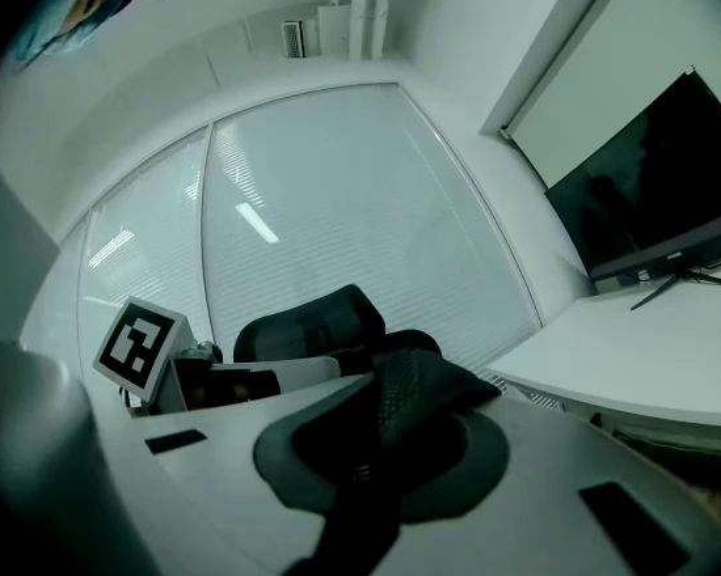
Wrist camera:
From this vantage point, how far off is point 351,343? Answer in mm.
439 mm or so.
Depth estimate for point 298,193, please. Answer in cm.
Point 298,193 sits about 73.3 cm away.
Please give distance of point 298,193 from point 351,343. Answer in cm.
62.5 cm
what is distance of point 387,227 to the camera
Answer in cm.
70.9 cm from the camera.
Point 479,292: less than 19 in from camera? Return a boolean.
false
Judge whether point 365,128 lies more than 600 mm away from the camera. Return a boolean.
true
